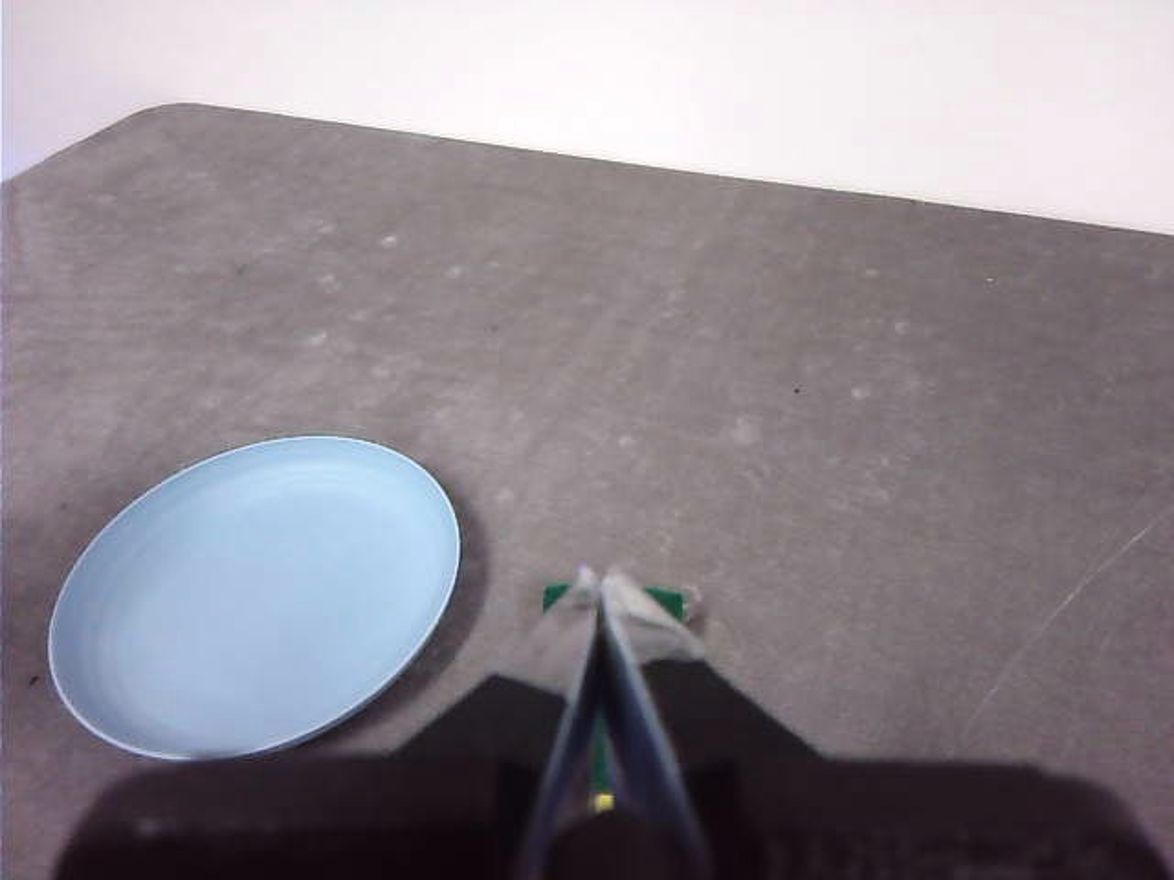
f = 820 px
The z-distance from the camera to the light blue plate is 44.2 centimeters.
